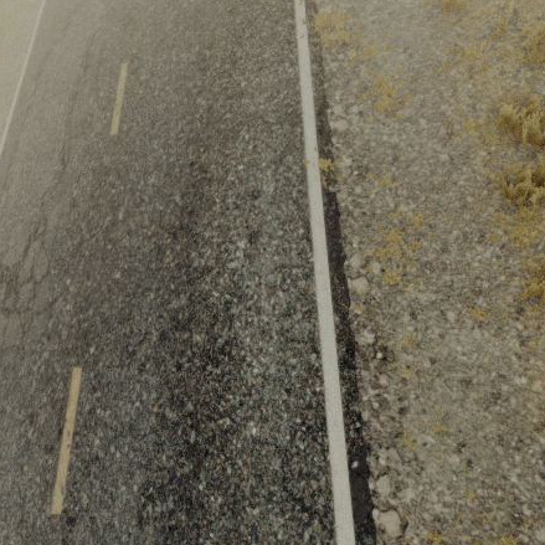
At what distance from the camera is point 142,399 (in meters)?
5.20

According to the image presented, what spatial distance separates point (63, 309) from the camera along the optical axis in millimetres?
6143

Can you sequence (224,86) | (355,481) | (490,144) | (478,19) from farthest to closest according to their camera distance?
(224,86), (478,19), (490,144), (355,481)

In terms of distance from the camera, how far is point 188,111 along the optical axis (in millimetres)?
6409

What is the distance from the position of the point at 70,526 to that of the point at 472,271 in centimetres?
564

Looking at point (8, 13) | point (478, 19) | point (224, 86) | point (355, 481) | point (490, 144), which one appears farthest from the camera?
point (8, 13)

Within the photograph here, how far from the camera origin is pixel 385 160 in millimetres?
5156

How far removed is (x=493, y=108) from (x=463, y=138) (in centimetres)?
50

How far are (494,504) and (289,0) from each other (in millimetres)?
7320

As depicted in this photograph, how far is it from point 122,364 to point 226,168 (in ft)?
10.3

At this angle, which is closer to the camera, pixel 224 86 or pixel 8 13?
pixel 224 86

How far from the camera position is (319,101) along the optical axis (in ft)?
18.6

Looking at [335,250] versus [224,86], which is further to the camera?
[224,86]

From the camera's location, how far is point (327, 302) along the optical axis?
4777 millimetres

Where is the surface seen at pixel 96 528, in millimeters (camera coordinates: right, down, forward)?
(-2125, 3021, 4937)

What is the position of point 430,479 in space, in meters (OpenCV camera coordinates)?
(1.48, 1.94, 4.13)

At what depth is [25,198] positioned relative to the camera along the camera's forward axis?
747 centimetres

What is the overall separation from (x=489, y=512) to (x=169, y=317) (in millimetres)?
3938

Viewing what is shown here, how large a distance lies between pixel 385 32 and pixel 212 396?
5.55 metres

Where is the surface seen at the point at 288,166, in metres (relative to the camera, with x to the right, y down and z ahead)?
(0.21, -1.50, 5.46)

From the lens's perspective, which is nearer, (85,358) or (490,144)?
(490,144)

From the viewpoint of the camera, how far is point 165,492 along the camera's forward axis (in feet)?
15.6

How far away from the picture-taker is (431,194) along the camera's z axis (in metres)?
4.83
